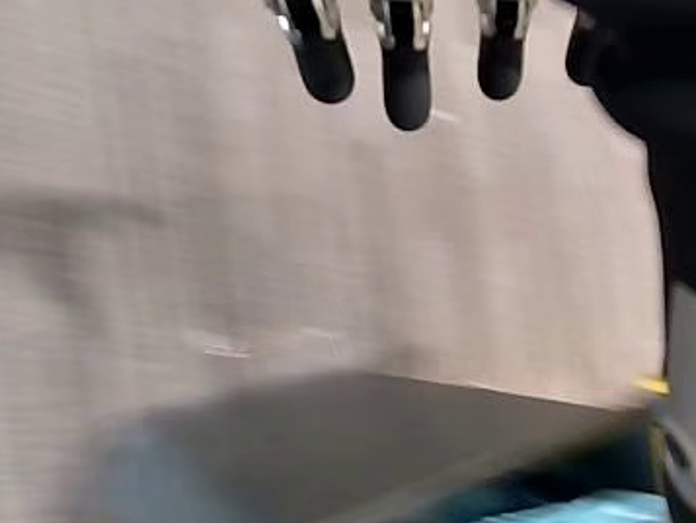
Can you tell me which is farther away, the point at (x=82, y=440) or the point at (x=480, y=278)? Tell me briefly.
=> The farther one is the point at (x=480, y=278).
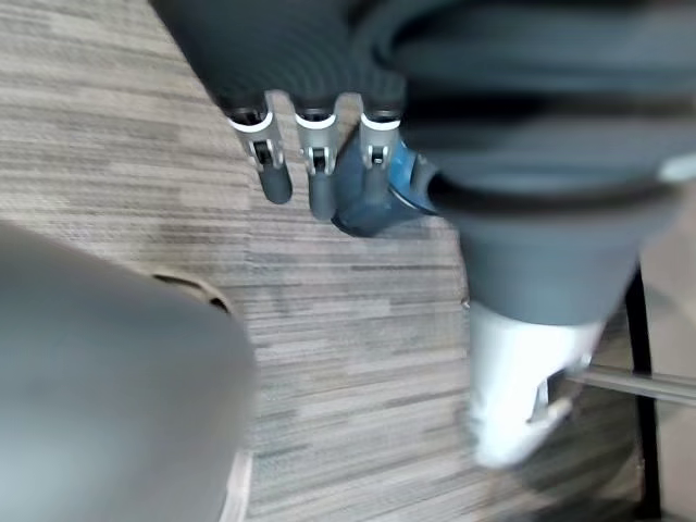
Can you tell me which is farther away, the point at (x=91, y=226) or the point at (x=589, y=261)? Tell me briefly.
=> The farther one is the point at (x=91, y=226).
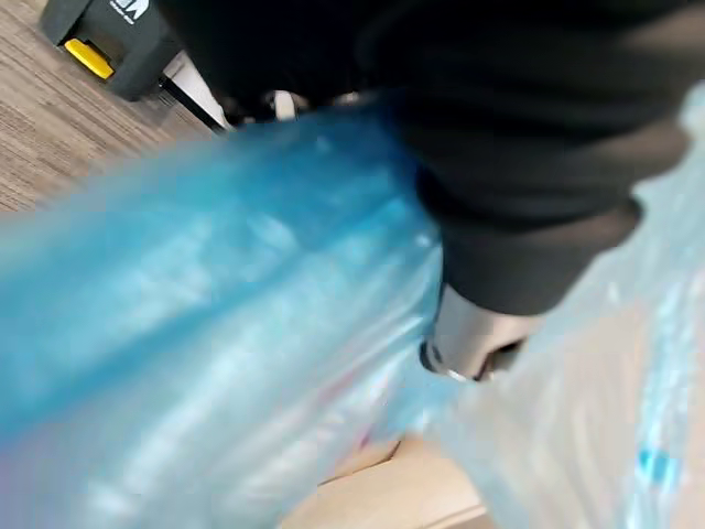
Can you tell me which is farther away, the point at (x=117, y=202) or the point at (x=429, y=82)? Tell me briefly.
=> The farther one is the point at (x=117, y=202).
